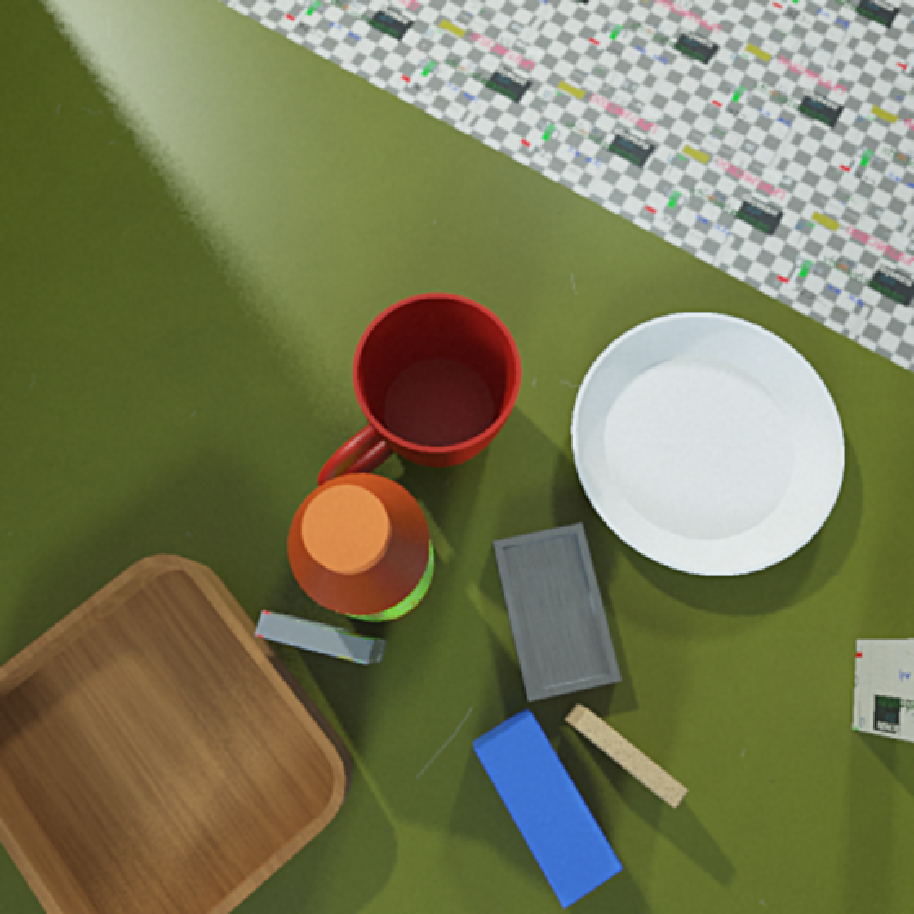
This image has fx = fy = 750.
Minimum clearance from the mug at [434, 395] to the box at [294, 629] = 6.0 centimeters
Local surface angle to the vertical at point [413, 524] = 30 deg
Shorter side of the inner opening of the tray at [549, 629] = 3.9 centimeters
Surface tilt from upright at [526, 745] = 90 deg
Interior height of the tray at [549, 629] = 0.8 centimeters
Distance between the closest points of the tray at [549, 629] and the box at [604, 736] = 0.7 centimeters
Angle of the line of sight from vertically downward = 14 deg
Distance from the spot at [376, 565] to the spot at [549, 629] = 13.8 centimeters
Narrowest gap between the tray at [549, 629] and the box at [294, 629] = 6.2 centimeters
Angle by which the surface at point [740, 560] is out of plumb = 48 deg
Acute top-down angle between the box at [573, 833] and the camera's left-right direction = 59 deg
